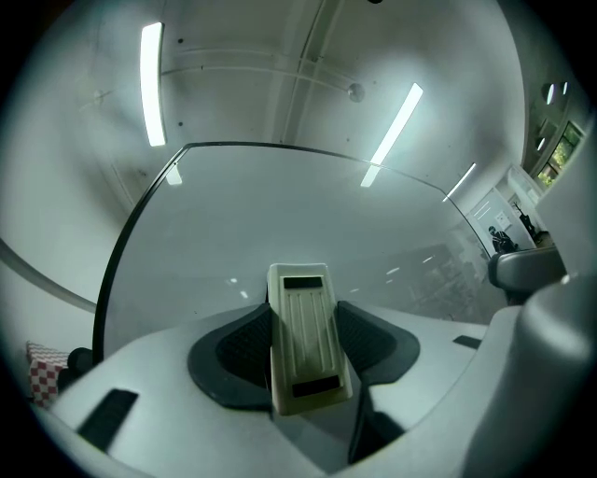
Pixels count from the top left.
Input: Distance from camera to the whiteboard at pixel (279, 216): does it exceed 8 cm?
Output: yes
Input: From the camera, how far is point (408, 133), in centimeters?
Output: roughly 202.5 cm
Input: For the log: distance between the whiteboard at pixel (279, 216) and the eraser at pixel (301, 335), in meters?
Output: roughly 0.148 m
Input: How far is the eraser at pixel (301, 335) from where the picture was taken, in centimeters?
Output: roughly 8.6 cm
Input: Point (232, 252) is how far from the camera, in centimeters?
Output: roughly 14.7 cm
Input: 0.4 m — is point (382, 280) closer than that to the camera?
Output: yes
